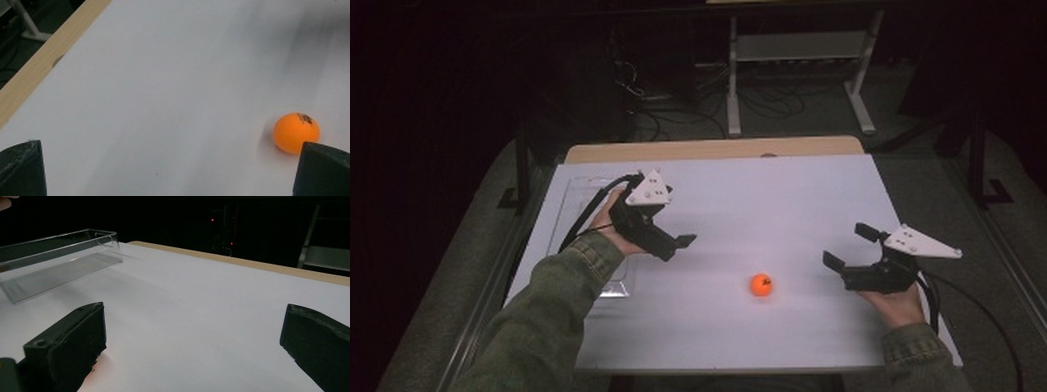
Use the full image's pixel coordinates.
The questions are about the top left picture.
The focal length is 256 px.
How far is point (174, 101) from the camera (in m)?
0.332
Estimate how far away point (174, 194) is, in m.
0.265
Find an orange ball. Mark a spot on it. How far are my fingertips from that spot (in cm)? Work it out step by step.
Where the fingertips would meet: pixel (168, 149), depth ~ 11.4 cm
Orange ball: pixel (296, 133), depth ~ 23.4 cm
Forward = object depth - fingertip depth = 23.4 - 11.4 = 12.0 cm
Right of the fingertips ~ 12.9 cm
Down from the fingertips ~ -0.7 cm
Total distance = sqrt(forward**2 + right**2 + down**2) = sqrt(12.0**2 + 12.9**2 + (-0.7)**2) = 17.6 cm
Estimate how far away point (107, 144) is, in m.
0.317
